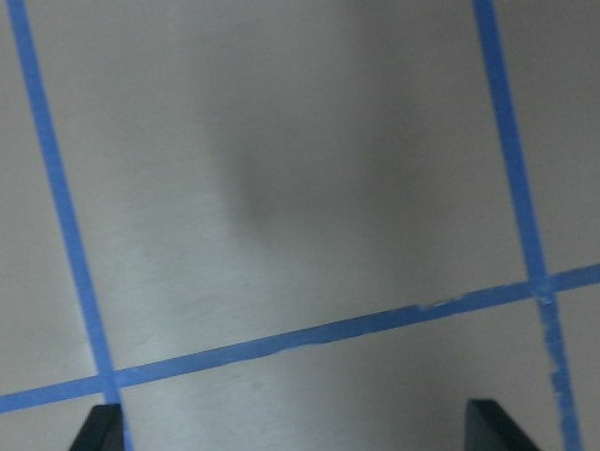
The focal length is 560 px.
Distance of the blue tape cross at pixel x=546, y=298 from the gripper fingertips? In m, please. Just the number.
0.199
